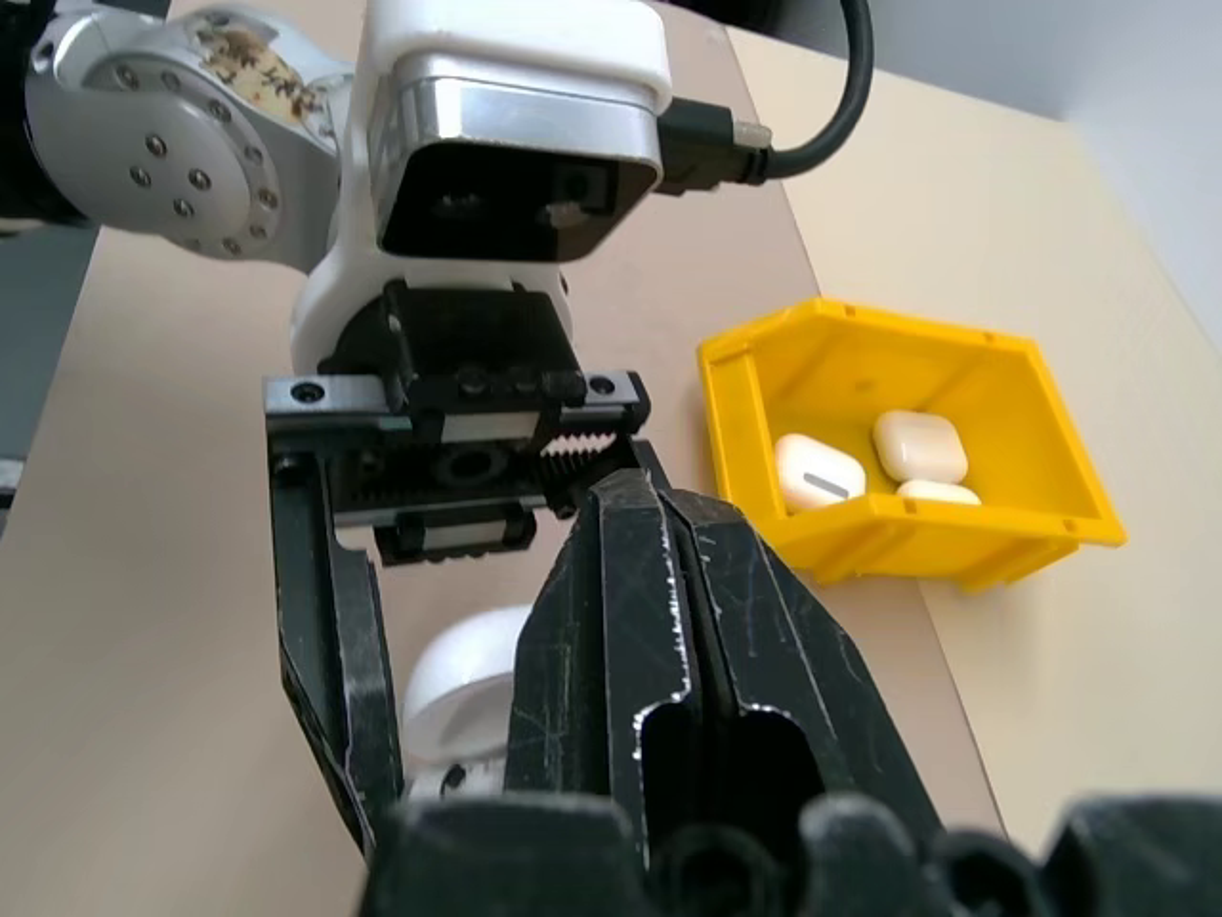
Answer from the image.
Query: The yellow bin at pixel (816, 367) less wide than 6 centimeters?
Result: No
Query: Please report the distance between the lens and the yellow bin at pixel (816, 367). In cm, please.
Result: Roughly 37.9 centimeters.
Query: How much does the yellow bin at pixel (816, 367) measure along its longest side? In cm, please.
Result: I make the yellow bin at pixel (816, 367) about 19.4 centimeters.
